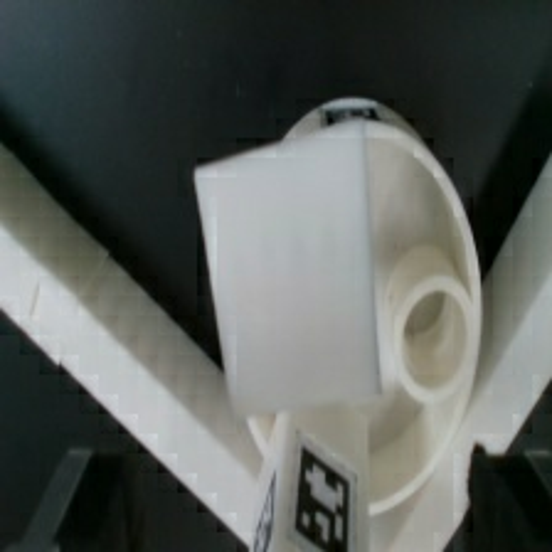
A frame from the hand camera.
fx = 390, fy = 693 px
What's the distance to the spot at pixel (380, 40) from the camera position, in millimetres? 162 mm
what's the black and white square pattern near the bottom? it's a printed fiducial marker, the kind a camera uses for tracking.
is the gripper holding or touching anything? doesn't look like it, the fingers are apart
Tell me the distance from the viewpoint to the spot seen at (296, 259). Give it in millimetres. 81 mm
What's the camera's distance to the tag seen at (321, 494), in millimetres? 138 mm
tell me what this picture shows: a blurry view from above of white parts with printed markers, including a rounded piece with a hollow tube and a flat-faced block, on a dark surface with two pale bars meeting in a v.
